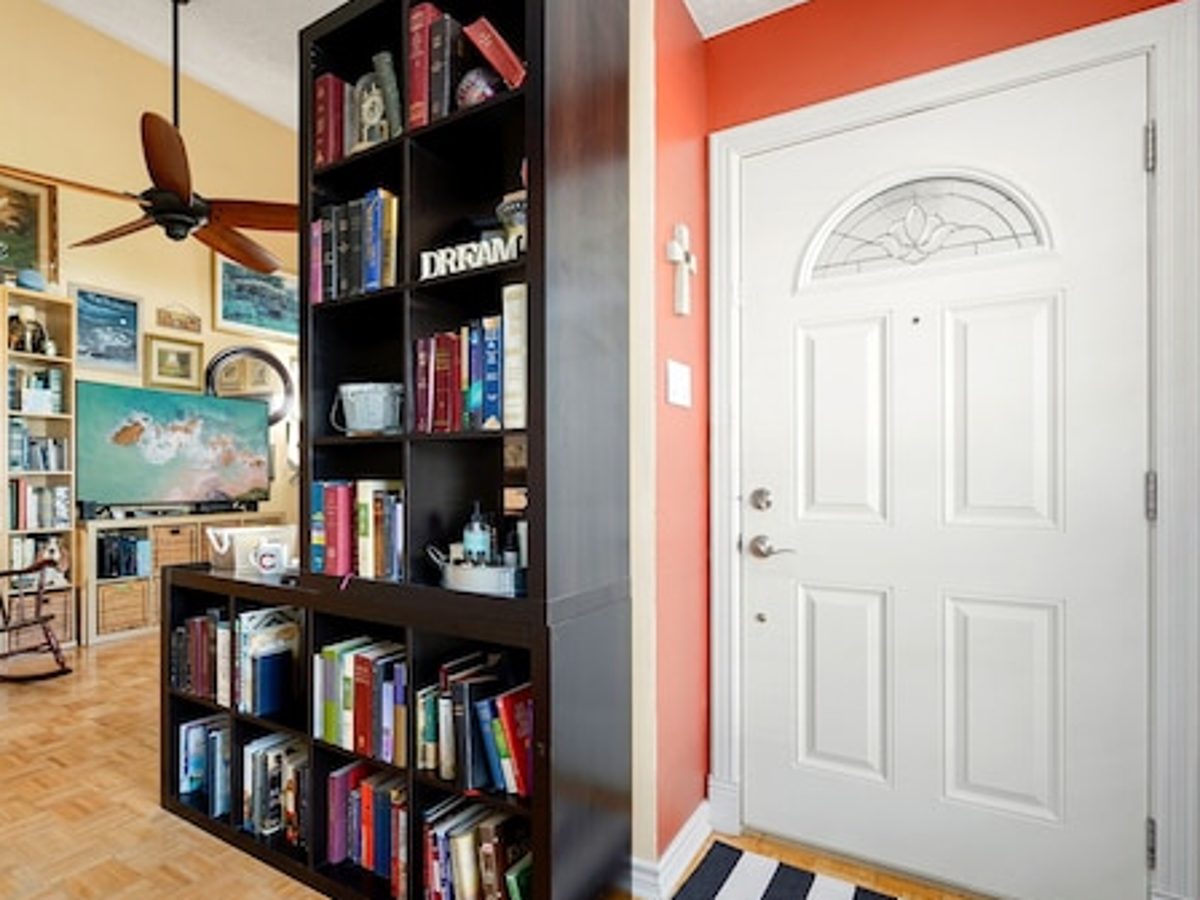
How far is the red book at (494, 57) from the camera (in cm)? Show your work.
Endpoints: (471, 22), (522, 85)
True size ~ 18.9 cm
Size in the image = sqrt((522 - 471)**2 + (85 - 22)**2) = 81 px
Focal length ~ 670 px
Distance from the camera = focal length * true size / size in the image = 670 * 18.9 / 81 = 156.3 cm
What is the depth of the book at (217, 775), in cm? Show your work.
Endpoints: (218, 722), (218, 818)
True size ~ 30.3 cm
Size in the image = 818 - 722 = 96 px
Distance from the camera = focal length * true size / size in the image = 670 * 30.3 / 96 = 211.5 cm
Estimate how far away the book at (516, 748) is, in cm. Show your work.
Endpoints: (519, 685), (519, 796)
True size ~ 25.0 cm
Size in the image = 796 - 685 = 111 px
Distance from the camera = focal length * true size / size in the image = 670 * 25.0 / 111 = 150.9 cm
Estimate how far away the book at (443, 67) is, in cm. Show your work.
Endpoints: (446, 14), (443, 117)
True size ~ 24.6 cm
Size in the image = sqrt((446 - 443)**2 + (117 - 14)**2) = 103 px
Distance from the camera = focal length * true size / size in the image = 670 * 24.6 / 103 = 160.0 cm
